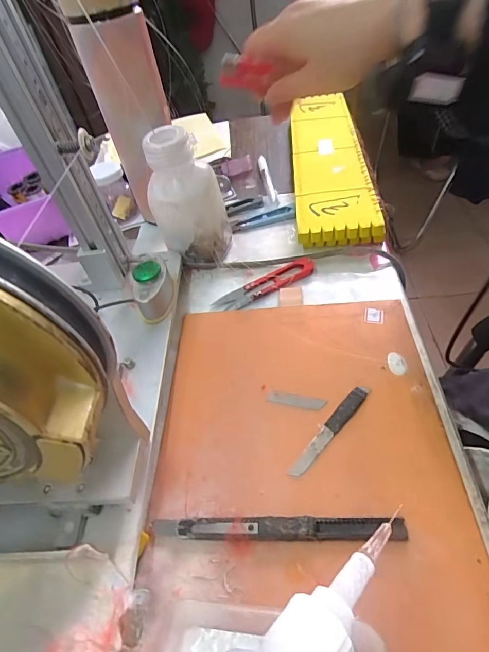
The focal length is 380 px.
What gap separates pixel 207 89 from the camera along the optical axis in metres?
1.708

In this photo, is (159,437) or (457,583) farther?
(159,437)

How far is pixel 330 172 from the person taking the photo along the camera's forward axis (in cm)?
42.1

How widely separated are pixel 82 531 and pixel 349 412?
0.176m

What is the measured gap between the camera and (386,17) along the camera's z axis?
0.266 m

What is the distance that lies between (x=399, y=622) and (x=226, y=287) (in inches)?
10.56

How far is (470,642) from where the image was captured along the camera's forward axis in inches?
6.79

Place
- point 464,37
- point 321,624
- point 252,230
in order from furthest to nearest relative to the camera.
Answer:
point 252,230 → point 464,37 → point 321,624

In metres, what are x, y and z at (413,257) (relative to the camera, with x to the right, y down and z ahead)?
(0.563, -0.228, 1.254)

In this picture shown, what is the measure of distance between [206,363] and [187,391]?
0.028 meters

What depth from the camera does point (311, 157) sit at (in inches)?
17.78

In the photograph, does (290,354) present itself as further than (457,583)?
Yes

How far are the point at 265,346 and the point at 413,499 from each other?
0.142 m

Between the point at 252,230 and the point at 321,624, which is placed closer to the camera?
the point at 321,624

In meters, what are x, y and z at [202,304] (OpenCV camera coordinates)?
(-0.039, -0.020, 0.346)

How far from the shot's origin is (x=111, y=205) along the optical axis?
446 mm

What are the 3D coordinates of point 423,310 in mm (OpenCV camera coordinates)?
(559, -47, 1170)

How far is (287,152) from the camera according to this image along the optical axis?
0.531 metres

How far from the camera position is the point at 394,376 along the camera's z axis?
0.269m

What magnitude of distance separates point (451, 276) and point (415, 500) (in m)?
1.186

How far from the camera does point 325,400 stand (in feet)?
0.868

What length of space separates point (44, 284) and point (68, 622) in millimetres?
169

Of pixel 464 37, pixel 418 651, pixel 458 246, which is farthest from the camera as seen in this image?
pixel 458 246
